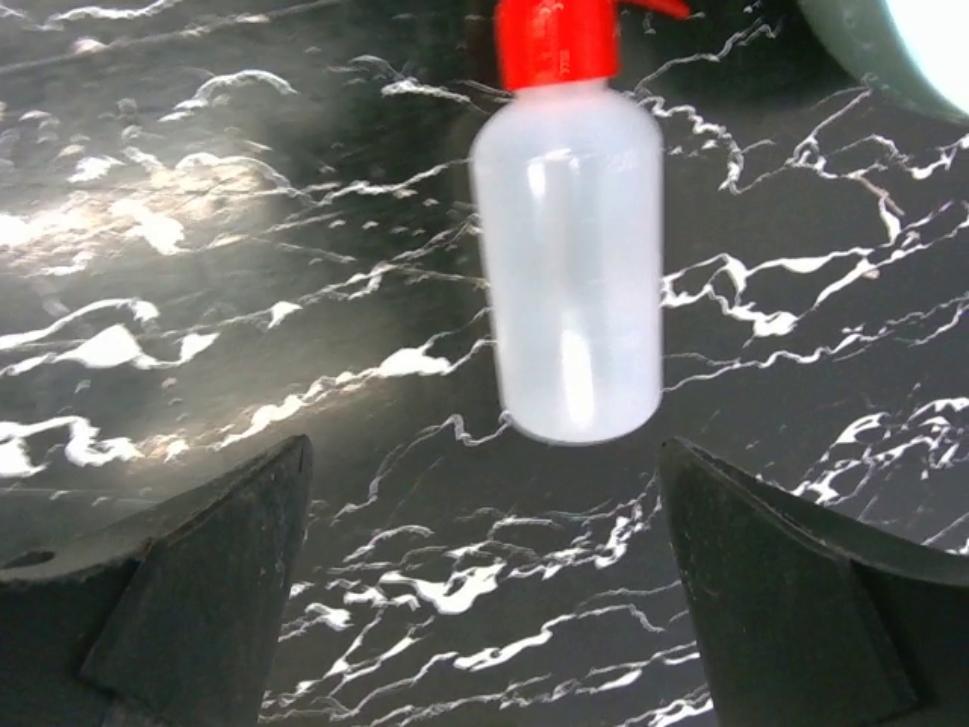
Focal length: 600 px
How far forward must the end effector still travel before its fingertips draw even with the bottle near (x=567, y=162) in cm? About 6.8 centimetres.
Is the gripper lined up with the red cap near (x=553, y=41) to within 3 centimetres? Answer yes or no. No.
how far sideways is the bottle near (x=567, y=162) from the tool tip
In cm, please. 2.3 centimetres right.
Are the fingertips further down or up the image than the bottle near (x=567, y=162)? Down.
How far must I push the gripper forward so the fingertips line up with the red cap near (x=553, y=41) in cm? About 9.1 centimetres.
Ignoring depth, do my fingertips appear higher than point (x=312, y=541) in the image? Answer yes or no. Yes.
